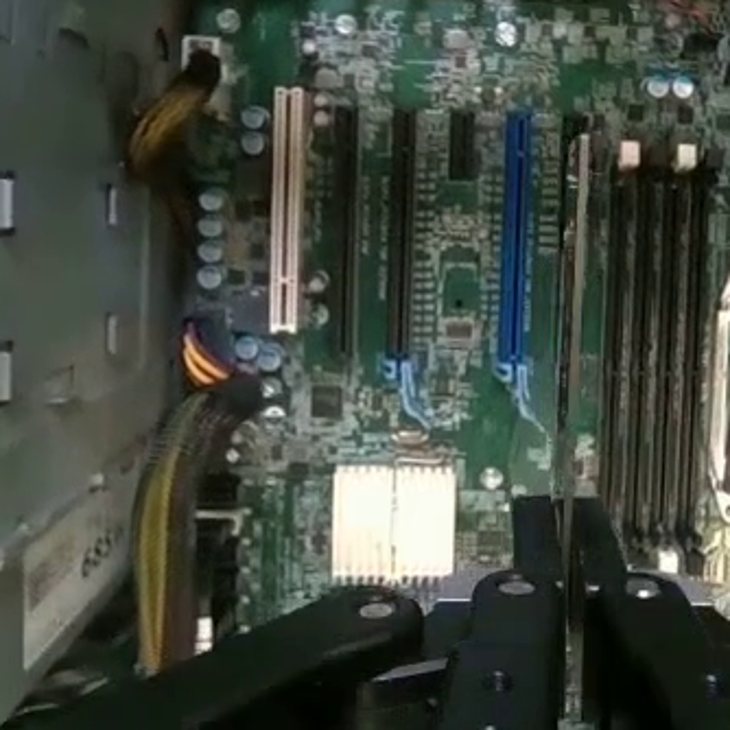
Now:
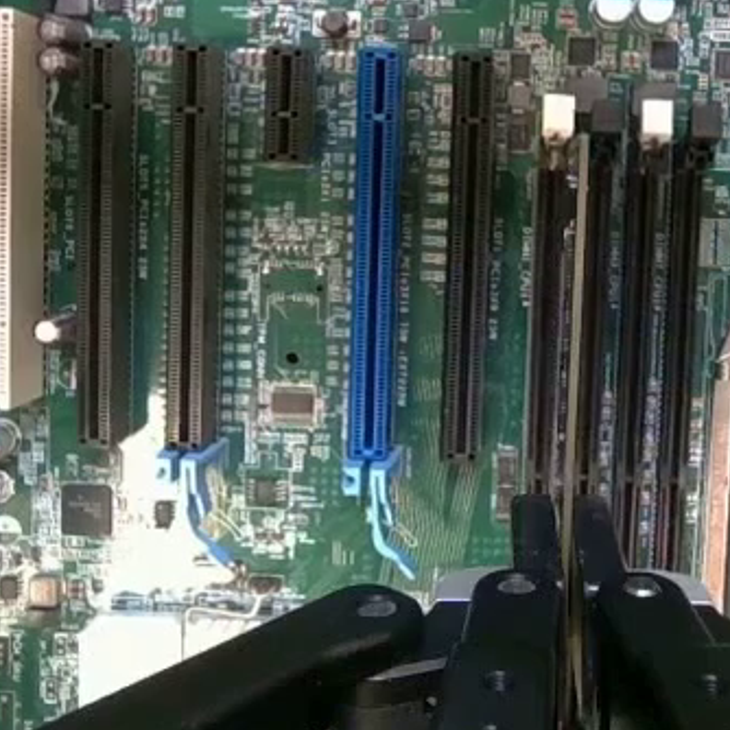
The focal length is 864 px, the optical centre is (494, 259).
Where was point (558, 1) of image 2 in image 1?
[622, 82]
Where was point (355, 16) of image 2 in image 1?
[499, 90]
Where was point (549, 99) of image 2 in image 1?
[624, 144]
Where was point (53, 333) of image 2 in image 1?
[321, 287]
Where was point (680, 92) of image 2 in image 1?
[696, 138]
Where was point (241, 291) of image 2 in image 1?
[427, 261]
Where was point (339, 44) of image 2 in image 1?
[489, 108]
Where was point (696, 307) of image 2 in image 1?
[706, 268]
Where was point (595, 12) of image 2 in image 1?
[645, 90]
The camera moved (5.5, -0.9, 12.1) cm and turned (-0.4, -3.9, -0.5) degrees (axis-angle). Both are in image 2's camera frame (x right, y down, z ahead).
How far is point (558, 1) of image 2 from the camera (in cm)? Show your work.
Same point in image 1: (622, 82)
Lens distortion: small
With the camera's turn undone = (622, 82) rotated by (0.4, 3.9, 0.5) degrees = (685, 75)
Parallax in x = 685 - 558 = 127 px
Pixels from centre = 685 - 494 = 191 px
Depth = (focal length * move right - pixels from centre * move ahead) / parallax = (864 * 5.5 - 191 * 12.1) / 127 = (4752 - 2311.1) / 127 = 2440.9 / 127 = 19.2 cm
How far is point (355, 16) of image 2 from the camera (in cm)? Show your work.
Same point in image 1: (499, 90)
Lens distortion: small
With the camera's turn undone = (499, 90) rotated by (0.4, 3.9, 0.5) degrees = (559, 84)
Parallax in x = 559 - 355 = 204 px
Pixels from centre = 559 - 494 = 65 px
Depth = (focal length * move right - pixels from centre * move ahead) / parallax = (864 * 5.5 - 65 * 12.1) / 204 = (4752 - 786.5) / 204 = 3965.5 / 204 = 19.4 cm
